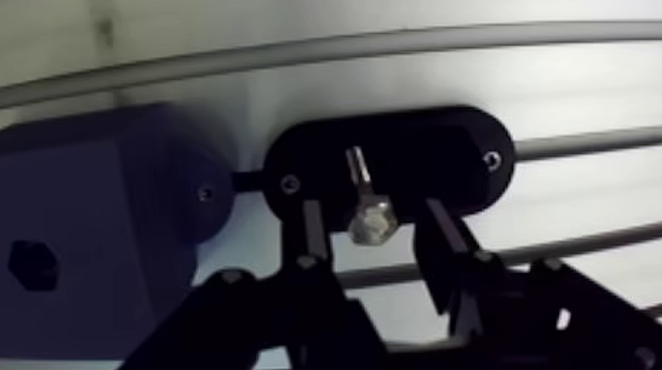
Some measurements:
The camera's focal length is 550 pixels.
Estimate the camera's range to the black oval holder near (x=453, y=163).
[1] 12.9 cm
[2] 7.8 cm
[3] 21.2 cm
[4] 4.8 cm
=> 3
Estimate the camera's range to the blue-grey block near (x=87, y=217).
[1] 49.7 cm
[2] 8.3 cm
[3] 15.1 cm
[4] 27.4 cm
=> 3
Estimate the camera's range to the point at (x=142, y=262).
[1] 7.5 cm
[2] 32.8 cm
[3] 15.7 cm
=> 3
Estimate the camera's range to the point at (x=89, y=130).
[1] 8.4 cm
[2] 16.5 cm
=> 2
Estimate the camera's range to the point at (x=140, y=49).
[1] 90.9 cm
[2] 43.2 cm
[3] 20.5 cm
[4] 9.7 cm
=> 3
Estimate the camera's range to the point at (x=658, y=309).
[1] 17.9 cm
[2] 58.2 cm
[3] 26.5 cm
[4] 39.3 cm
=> 3
